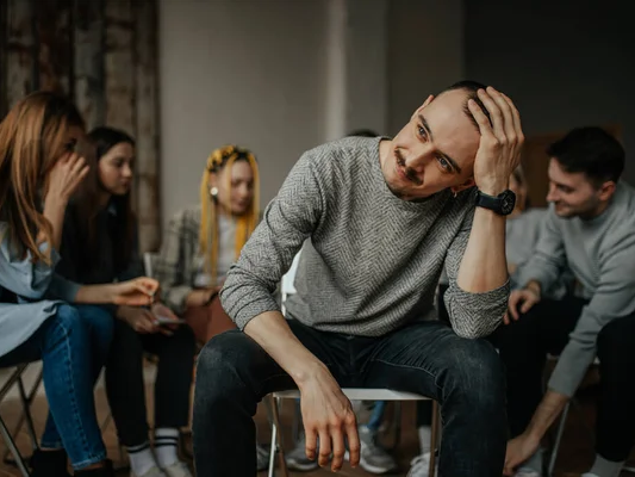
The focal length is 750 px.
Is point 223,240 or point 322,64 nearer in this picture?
point 223,240

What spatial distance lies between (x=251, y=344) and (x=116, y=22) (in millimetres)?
3144

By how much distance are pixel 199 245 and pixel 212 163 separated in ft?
1.12

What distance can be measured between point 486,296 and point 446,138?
32cm

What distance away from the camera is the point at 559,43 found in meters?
7.05

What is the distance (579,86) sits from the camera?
22.7ft

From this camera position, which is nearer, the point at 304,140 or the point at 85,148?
the point at 85,148

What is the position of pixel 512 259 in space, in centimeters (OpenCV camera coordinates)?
(83, 9, 317)

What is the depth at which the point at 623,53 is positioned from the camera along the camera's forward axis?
6.69 m

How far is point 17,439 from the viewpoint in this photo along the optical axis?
2875mm

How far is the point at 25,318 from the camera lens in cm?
193

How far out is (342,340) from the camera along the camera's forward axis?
164cm

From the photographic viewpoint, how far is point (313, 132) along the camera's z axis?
4.87 meters

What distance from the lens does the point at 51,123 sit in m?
2.16

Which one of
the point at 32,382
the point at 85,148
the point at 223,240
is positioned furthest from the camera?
the point at 32,382

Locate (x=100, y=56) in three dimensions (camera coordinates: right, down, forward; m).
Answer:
(-1.15, -0.96, 3.99)

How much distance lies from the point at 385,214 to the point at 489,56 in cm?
624

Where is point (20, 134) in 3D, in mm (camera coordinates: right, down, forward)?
(-834, -293, 2121)

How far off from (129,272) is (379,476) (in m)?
1.10

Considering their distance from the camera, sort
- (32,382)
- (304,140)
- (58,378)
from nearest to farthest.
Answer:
(58,378) → (32,382) → (304,140)

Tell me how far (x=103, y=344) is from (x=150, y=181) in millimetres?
2162

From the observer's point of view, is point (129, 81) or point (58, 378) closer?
point (58, 378)

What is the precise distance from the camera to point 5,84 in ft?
12.4
